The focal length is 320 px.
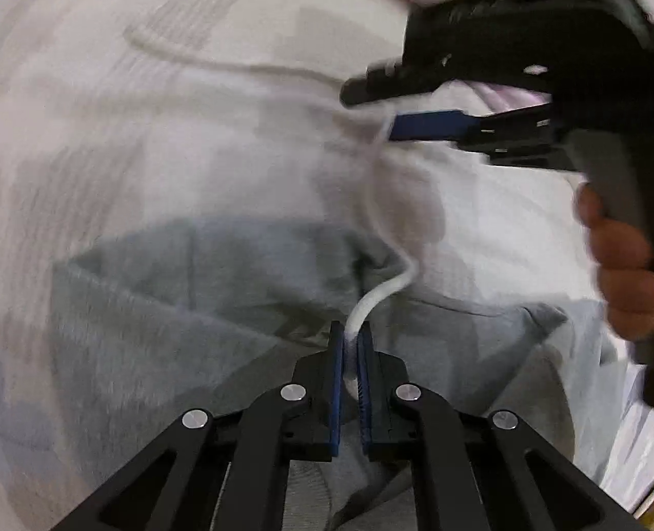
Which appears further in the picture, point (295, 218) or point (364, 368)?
point (295, 218)

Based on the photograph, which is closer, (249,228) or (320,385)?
(320,385)

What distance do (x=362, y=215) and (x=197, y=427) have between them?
5.32 inches

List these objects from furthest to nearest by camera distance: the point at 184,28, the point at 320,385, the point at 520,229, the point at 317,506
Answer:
the point at 520,229
the point at 184,28
the point at 317,506
the point at 320,385

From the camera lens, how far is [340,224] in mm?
156

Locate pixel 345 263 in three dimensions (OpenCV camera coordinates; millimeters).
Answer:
(9, -1, 146)

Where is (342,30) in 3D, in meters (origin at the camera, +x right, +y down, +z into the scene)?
(0.009, -0.185, 0.197)

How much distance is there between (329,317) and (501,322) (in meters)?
0.12

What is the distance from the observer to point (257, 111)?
0.16 metres

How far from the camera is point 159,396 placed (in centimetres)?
11.0

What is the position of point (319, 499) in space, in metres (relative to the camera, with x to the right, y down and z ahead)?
(-0.006, 0.114, 0.121)

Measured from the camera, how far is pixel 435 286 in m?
0.17

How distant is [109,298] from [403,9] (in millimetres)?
341

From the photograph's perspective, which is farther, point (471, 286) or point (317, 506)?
point (471, 286)

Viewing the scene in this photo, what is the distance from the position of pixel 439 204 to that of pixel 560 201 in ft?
0.61

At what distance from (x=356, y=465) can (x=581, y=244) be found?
32.0cm

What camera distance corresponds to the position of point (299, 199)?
0.16 metres

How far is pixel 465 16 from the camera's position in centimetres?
7.2

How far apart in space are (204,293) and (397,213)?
0.11 metres

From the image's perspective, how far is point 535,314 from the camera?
19.2cm

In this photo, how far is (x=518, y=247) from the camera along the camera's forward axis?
0.21m

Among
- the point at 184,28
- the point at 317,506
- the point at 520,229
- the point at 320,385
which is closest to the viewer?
the point at 320,385

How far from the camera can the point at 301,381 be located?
0.285ft
